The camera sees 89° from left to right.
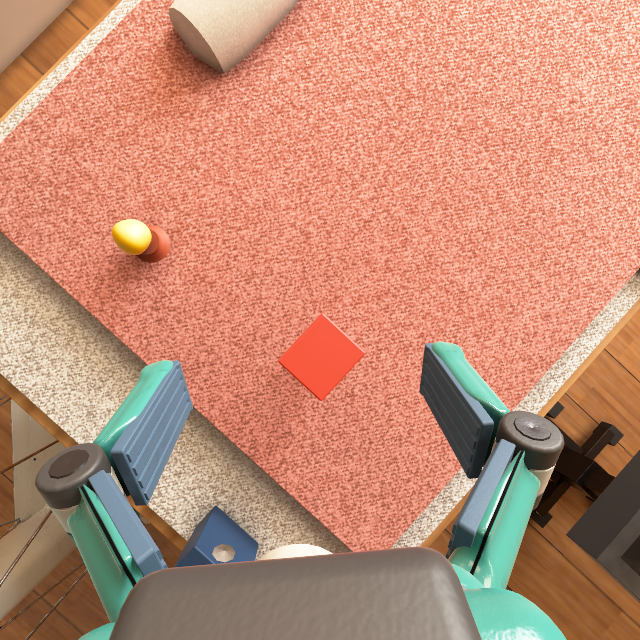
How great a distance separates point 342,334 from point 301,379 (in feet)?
0.179

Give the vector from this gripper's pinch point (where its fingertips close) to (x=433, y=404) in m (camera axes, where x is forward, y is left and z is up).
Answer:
(-0.009, -0.050, -0.010)

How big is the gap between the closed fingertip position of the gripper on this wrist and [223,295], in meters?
0.361

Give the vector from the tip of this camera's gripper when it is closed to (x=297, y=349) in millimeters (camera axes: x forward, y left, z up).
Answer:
(156, 14, -4)

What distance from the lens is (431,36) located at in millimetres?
479

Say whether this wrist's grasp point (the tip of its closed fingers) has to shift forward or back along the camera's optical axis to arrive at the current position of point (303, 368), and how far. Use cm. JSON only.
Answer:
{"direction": "forward", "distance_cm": 15.6}

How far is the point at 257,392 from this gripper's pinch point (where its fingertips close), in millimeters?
351

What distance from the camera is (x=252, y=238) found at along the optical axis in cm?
46.7

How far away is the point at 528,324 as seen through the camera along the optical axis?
481 mm

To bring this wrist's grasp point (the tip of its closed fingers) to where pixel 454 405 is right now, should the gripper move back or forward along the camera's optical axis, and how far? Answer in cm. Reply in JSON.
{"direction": "back", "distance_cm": 2.7}

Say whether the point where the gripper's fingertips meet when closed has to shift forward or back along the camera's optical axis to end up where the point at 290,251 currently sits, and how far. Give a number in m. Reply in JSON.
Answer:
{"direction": "forward", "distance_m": 0.335}

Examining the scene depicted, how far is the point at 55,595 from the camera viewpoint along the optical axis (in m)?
1.217

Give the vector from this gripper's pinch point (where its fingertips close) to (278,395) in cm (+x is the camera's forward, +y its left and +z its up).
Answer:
(33.2, 5.4, -8.6)

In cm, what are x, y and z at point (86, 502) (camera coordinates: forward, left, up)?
(7.5, 5.4, -4.2)

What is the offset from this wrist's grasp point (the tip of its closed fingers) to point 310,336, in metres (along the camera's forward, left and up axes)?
(0.157, 0.003, 0.008)

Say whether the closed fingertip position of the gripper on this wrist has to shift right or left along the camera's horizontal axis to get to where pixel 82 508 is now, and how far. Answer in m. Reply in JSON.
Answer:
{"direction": "left", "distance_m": 0.052}

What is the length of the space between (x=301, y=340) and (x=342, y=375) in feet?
0.159

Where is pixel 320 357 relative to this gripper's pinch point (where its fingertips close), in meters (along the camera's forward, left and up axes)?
(0.157, -0.006, -0.011)

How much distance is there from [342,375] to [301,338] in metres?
0.050

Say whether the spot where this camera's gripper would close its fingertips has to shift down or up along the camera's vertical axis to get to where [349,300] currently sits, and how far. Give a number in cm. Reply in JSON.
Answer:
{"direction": "up", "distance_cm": 5.1}
